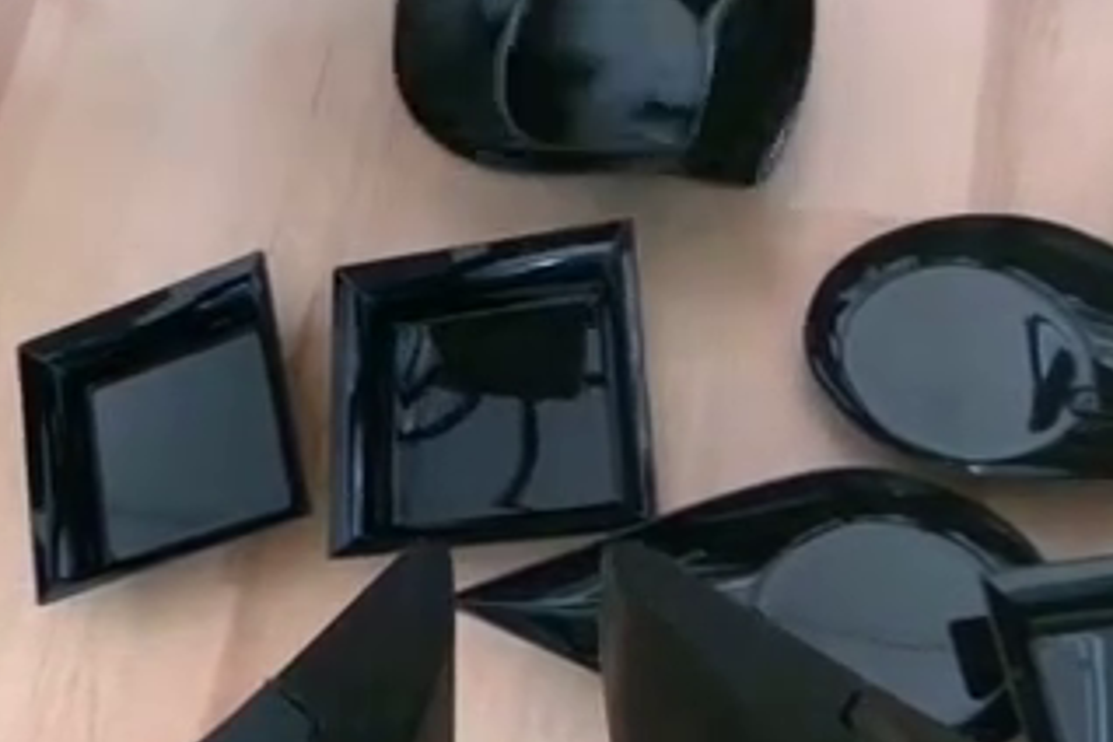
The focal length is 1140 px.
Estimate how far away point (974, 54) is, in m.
0.226
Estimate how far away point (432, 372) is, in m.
0.231
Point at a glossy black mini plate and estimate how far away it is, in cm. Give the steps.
Position in the image: (495, 428)
Edge pixels: (334, 403), (641, 374)
Size in pixels = sqrt((641 - 334)**2 + (403 - 374)**2) = 308 px
Physical size ~ 6.1 cm
Distance from the camera = focal length * physical size / size in pixels = 1140 * 6.1 / 308 = 22.6 cm
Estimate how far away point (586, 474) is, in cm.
21.2
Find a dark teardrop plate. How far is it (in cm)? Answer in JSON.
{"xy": [1023, 355], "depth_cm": 18.8}
